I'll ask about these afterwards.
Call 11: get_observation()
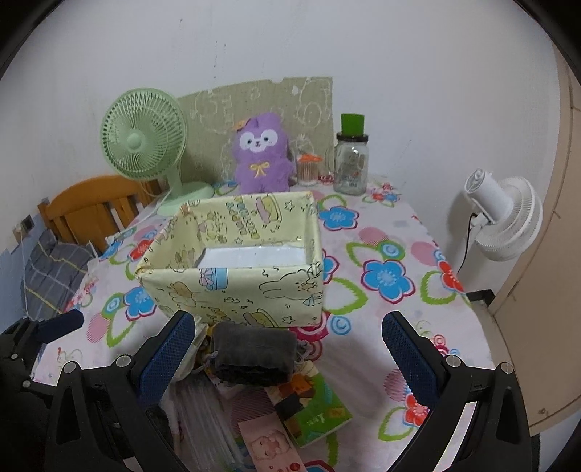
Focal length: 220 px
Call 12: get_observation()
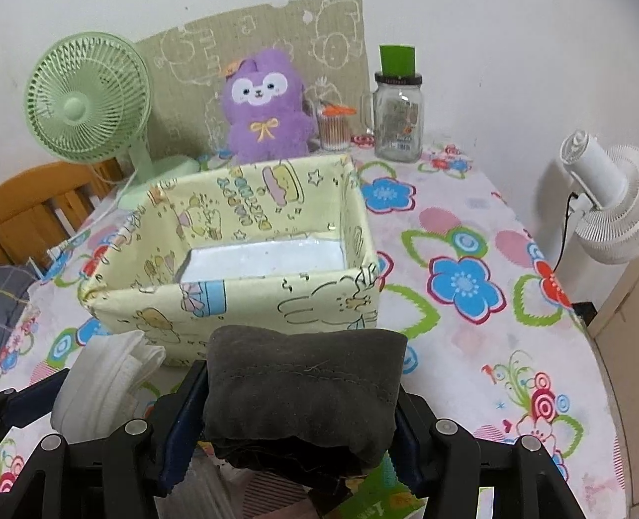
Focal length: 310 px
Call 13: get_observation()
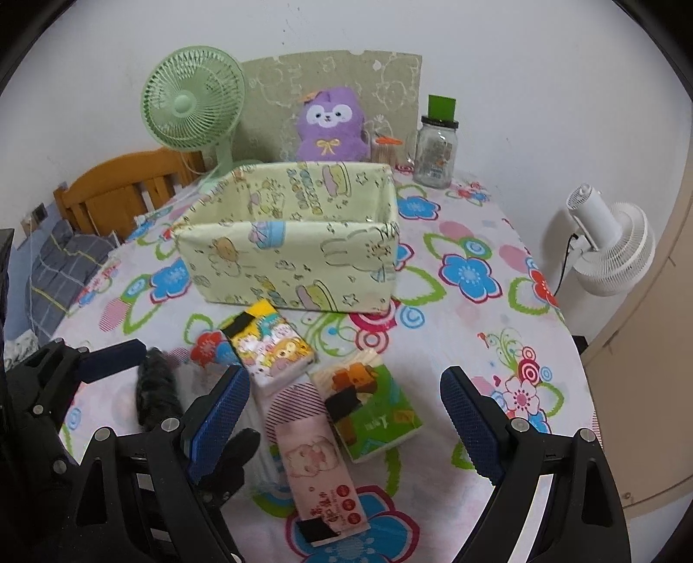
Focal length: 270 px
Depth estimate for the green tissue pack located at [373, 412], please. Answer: ~16.1 centimetres
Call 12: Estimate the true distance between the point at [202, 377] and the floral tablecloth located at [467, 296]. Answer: ~24.1 centimetres
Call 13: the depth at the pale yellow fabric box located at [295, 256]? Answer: ~20.1 centimetres
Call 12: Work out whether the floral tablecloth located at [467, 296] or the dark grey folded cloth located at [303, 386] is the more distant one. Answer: The floral tablecloth
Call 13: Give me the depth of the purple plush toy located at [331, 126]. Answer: ~43.4 centimetres
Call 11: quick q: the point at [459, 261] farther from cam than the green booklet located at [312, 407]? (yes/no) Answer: Yes
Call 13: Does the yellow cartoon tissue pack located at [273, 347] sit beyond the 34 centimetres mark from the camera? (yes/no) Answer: No
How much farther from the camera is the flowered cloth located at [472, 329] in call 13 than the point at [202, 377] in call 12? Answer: 14.2 centimetres
